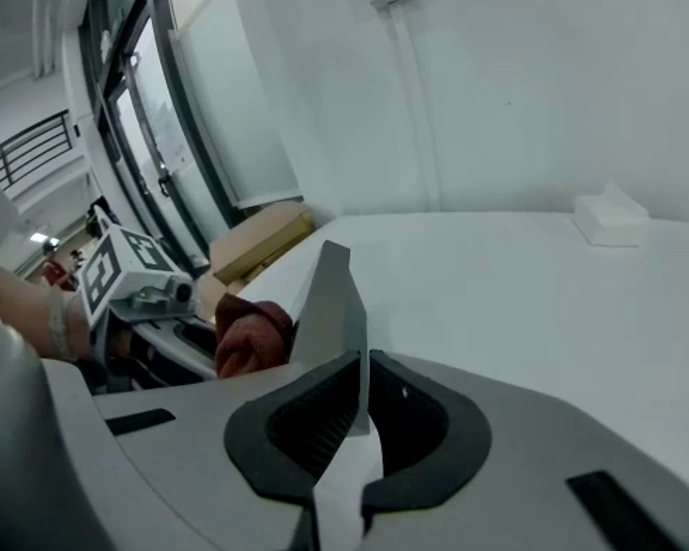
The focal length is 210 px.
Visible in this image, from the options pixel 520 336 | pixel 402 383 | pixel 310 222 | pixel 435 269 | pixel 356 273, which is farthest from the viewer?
pixel 310 222

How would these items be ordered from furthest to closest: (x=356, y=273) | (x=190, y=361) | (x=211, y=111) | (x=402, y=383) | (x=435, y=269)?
(x=211, y=111) > (x=356, y=273) > (x=435, y=269) > (x=190, y=361) > (x=402, y=383)

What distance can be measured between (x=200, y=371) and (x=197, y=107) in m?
1.537

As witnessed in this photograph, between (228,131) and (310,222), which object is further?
(228,131)

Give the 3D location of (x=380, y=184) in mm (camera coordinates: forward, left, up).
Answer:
(489, -87, 224)

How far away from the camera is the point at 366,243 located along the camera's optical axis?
1.395ft

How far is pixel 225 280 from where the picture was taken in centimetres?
48.0

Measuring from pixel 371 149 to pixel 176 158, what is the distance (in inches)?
64.03

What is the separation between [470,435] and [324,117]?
581 mm

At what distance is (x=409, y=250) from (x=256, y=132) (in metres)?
1.024

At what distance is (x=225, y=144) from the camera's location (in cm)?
102.1

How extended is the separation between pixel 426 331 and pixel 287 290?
24.9cm

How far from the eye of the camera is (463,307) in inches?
9.30

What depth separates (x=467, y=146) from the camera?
0.342 meters

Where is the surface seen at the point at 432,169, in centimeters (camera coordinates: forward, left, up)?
(40.8, -19.3, 23.3)

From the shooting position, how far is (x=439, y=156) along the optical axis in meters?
0.383

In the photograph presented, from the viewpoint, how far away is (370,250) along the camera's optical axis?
0.402 metres

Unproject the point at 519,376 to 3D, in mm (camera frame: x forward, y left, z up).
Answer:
(153, -158, -99)

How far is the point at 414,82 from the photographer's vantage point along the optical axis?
0.305m

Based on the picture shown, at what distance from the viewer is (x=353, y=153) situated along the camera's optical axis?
46.6cm

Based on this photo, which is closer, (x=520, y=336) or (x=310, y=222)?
(x=520, y=336)

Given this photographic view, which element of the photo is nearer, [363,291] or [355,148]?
[363,291]

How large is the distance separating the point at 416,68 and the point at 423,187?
25.9 centimetres
